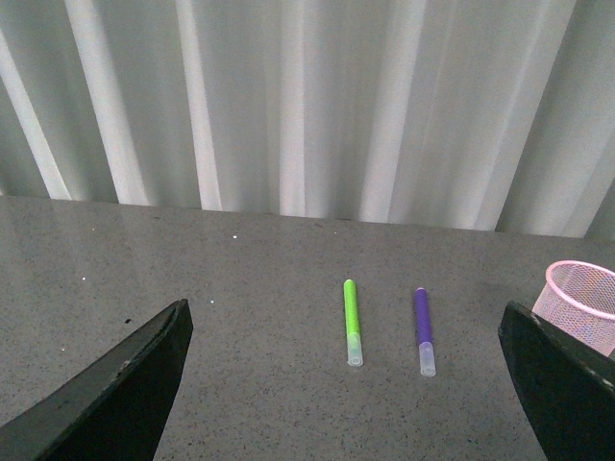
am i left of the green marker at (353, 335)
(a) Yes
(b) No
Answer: a
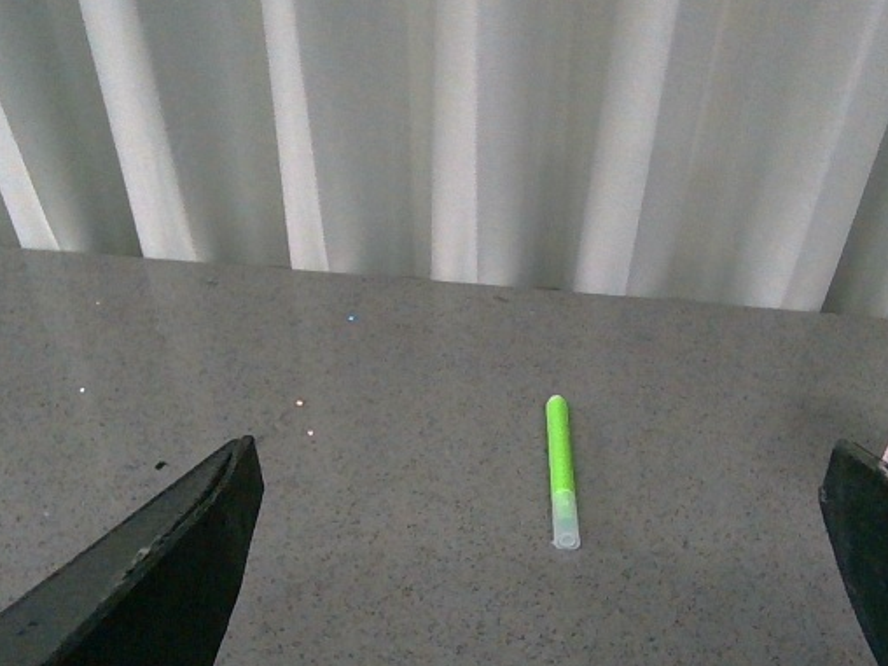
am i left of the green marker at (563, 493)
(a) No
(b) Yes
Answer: b
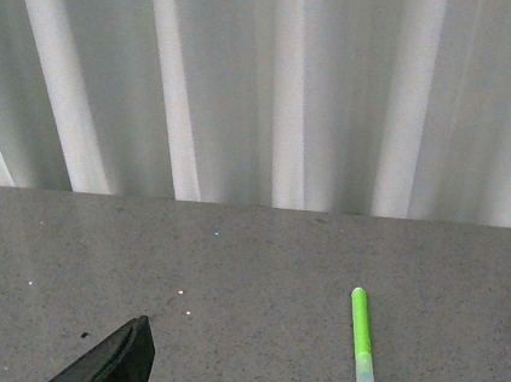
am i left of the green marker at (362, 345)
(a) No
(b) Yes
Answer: b
